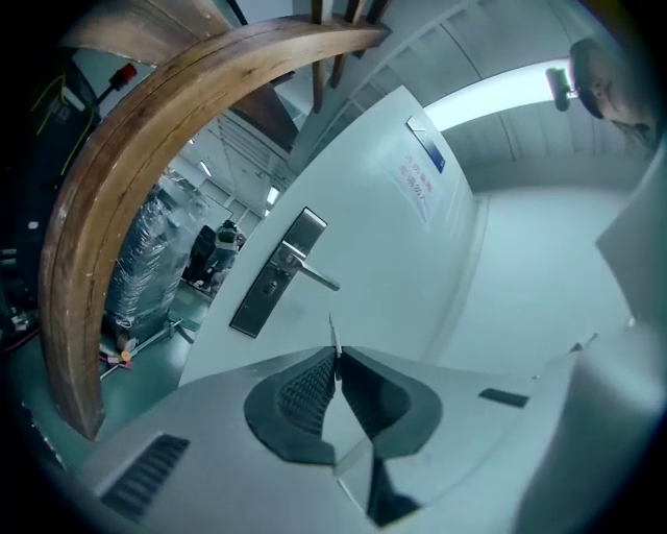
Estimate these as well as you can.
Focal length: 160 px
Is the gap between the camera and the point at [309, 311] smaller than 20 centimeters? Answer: No
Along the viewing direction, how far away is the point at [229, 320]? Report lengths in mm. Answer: 317 millimeters
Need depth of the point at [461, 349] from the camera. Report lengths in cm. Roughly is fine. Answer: 57 centimeters
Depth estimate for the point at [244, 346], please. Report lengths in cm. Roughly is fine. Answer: 34 centimeters
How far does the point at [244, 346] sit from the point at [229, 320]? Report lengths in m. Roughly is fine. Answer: 0.08 meters
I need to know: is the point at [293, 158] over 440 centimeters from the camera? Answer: No
